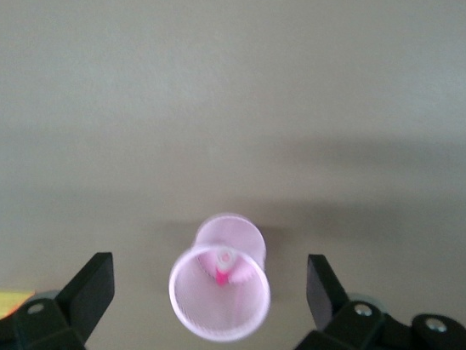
<question>Estimate how much forward motion is left before the fingertips come level with the pink marker. In cm, please.</question>
<answer>21.0 cm</answer>
<question>How far is the pink cup from the end of the gripper fingers? In cm, please.</question>
<answer>20.7 cm</answer>
